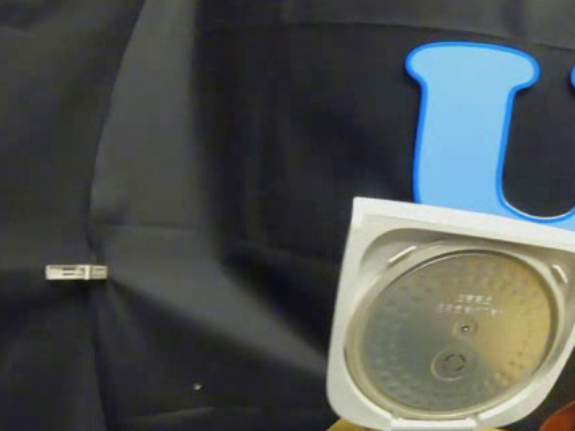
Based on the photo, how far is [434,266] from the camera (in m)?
0.326

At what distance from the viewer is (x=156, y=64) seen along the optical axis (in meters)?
0.673

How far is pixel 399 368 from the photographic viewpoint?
35.5 cm

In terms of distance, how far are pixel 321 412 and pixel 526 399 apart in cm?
49.4

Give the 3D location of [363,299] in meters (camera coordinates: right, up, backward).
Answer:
(0.059, -0.075, -0.333)

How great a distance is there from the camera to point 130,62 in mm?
659

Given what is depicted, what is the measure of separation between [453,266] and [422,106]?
28.5 cm

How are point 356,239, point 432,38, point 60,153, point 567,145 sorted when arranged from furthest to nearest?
point 60,153 > point 432,38 > point 567,145 > point 356,239

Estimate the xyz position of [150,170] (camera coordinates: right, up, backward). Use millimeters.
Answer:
(-229, 87, -694)

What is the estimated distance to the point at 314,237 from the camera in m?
0.640

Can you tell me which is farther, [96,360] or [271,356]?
[271,356]

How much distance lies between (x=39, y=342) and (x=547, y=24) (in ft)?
2.815

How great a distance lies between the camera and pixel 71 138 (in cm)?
60.5

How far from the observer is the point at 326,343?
0.696 meters

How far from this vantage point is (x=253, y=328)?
73.5cm

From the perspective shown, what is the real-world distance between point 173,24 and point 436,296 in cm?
65.4

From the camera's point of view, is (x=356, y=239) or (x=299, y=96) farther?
(x=299, y=96)

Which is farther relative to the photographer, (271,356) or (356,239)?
(271,356)

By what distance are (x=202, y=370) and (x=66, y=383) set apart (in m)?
0.258

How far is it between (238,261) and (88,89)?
411mm

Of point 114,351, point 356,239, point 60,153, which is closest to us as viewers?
point 356,239

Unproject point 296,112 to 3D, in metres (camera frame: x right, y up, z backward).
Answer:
(0.008, 0.171, -0.620)

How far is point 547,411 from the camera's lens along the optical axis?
50.6cm
